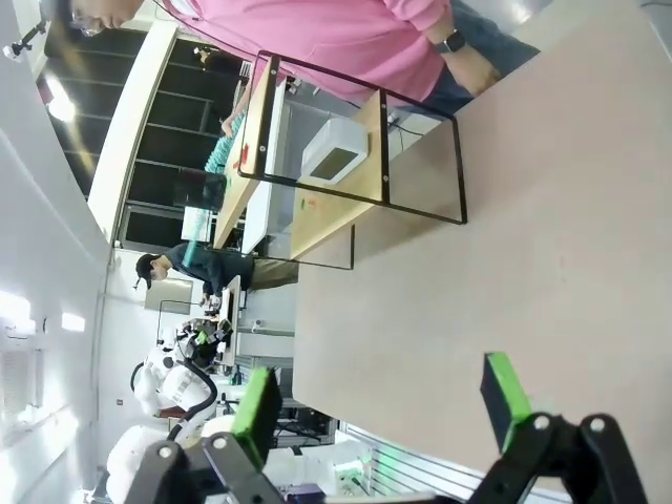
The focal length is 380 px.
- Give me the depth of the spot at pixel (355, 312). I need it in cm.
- The camera's distance to the spot at pixel (355, 312) comes out to 87.5 centimeters.
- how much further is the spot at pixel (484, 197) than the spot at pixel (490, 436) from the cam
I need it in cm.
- In this image, the spot at pixel (484, 197) is behind the spot at pixel (490, 436) by roughly 9.2 centimeters.
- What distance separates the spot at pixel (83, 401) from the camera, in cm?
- The spot at pixel (83, 401) is at a depth of 346.1 centimeters.
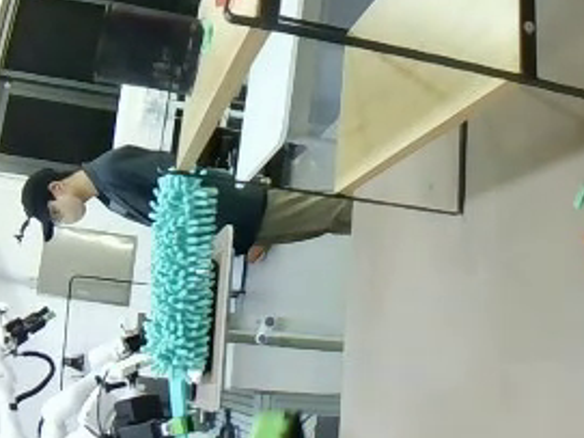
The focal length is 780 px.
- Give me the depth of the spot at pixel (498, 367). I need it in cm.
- The camera's distance to the spot at pixel (498, 367) comes out to 76.8 centimeters.
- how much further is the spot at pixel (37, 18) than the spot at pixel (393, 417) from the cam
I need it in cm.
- In this image, the spot at pixel (37, 18) is behind the spot at pixel (393, 417) by roughly 383.8 centimeters.
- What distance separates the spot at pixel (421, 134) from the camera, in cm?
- The spot at pixel (421, 134) is at a depth of 66.5 centimeters.
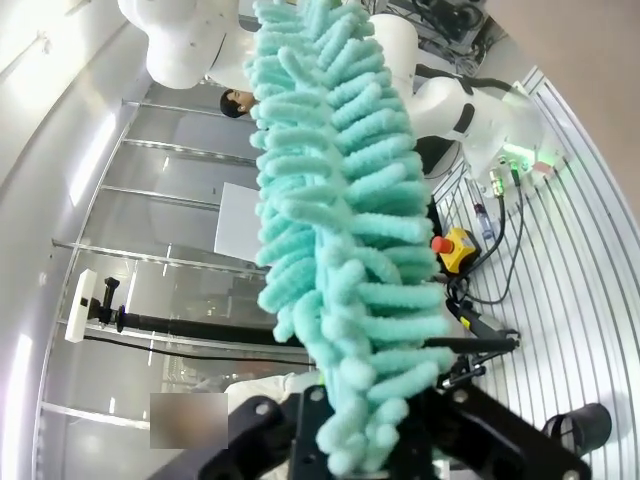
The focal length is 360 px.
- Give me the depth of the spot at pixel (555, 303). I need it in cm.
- The camera's distance to the spot at pixel (555, 303) comes out to 59.0 centimeters.
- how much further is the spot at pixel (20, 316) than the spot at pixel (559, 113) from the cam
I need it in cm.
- In this image, the spot at pixel (20, 316) is behind the spot at pixel (559, 113) by roughly 135.5 centimeters.
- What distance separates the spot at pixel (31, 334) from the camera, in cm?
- The spot at pixel (31, 334) is at a depth of 214.4 centimeters.
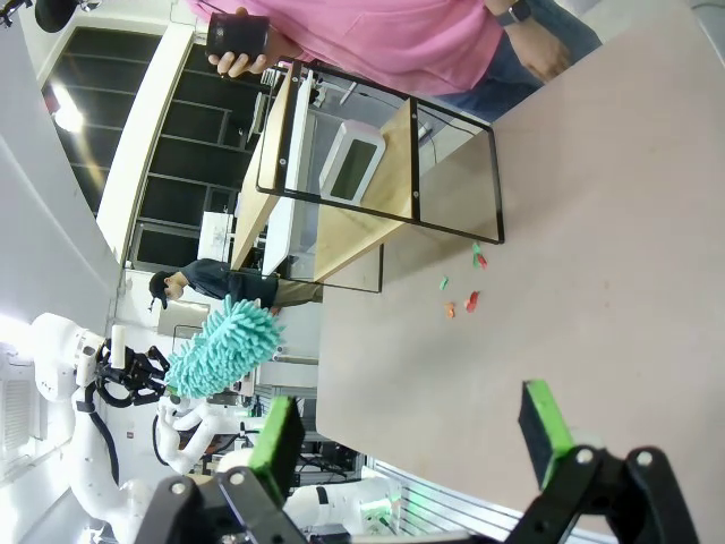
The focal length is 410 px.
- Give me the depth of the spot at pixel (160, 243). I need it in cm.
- The camera's distance to the spot at pixel (160, 243) comes out to 450.4 centimeters.
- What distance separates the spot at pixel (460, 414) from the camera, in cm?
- The spot at pixel (460, 414) is at a depth of 59.5 centimeters.
